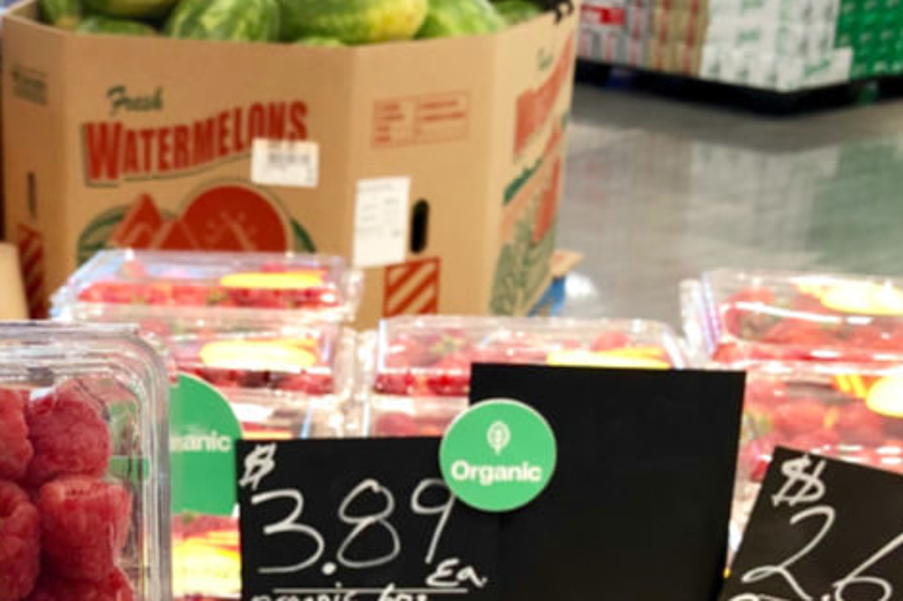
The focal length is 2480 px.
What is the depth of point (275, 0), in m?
4.990
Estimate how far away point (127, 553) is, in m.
2.382
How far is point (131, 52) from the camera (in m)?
4.893
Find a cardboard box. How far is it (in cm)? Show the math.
Position in the image: (292, 156)
Edges: (2, 137), (560, 169)
Apparent size = sqrt((560 - 2)**2 + (169 - 137)**2) = 559 px
True size ~ 111.6 cm
Depth = focal length * true size / apparent size = 2480 * 111.6 / 559 = 495.1 cm
